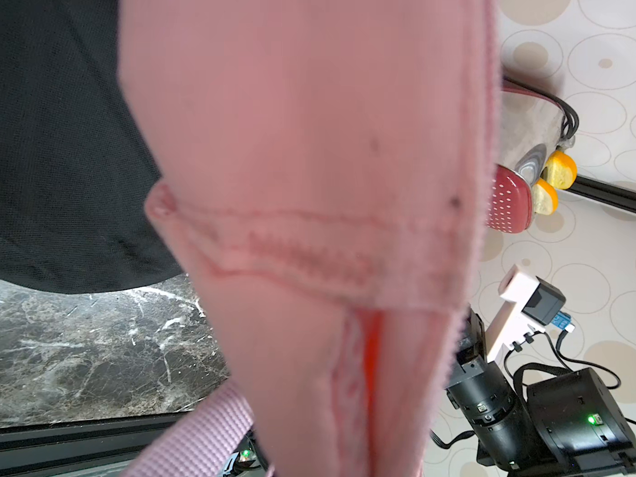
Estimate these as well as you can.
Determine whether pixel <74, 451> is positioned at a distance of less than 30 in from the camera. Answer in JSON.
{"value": true}
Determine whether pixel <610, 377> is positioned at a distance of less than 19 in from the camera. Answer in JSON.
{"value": false}
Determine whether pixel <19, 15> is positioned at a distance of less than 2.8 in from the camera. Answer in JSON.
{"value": false}
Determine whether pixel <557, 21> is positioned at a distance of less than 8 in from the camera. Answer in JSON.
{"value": false}
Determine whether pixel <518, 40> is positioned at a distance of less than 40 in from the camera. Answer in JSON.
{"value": true}
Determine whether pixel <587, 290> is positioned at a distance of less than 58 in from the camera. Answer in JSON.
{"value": true}
